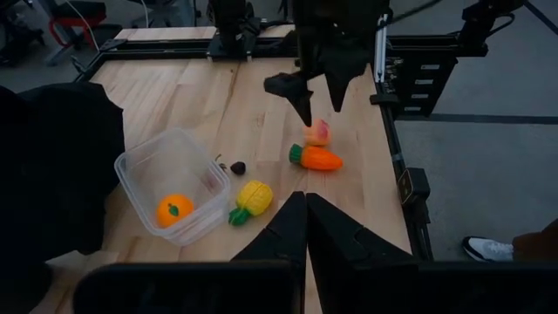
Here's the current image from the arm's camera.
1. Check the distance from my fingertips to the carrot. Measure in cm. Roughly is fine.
38 cm.
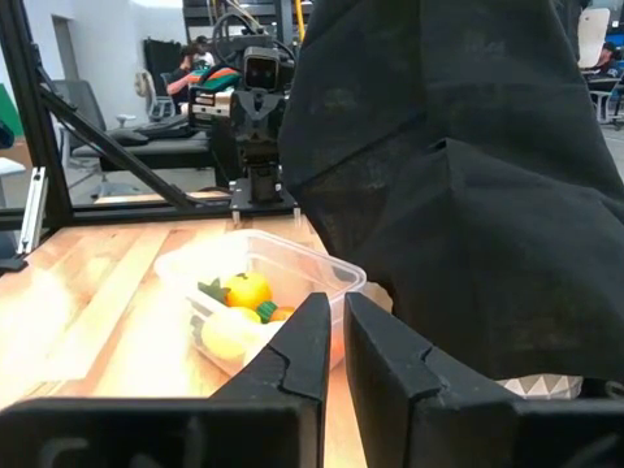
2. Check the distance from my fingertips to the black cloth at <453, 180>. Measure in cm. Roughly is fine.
20 cm.
